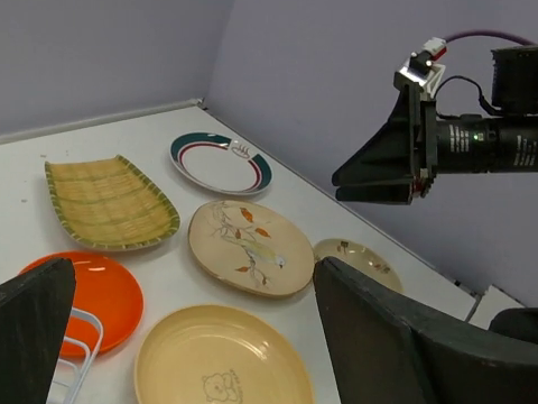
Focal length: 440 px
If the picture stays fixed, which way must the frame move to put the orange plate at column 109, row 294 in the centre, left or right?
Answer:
left
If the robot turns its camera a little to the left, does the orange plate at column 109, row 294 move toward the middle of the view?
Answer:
yes
